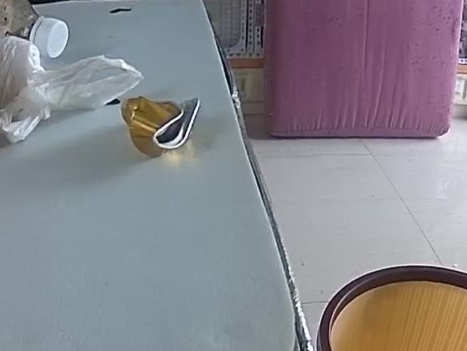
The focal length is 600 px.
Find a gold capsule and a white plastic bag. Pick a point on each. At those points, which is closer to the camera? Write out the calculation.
Gold capsule: at (155, 121), depth ~ 30.5 cm
White plastic bag: at (57, 85), depth ~ 35.4 cm
Depths: 30.5 < 35.4
Closer: gold capsule
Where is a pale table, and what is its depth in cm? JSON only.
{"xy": [49, 285], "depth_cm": 21.5}
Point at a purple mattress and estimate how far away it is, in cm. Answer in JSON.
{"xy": [360, 37], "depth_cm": 195.0}
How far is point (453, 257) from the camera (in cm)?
151.3
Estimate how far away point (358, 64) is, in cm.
199.6
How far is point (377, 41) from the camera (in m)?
1.953
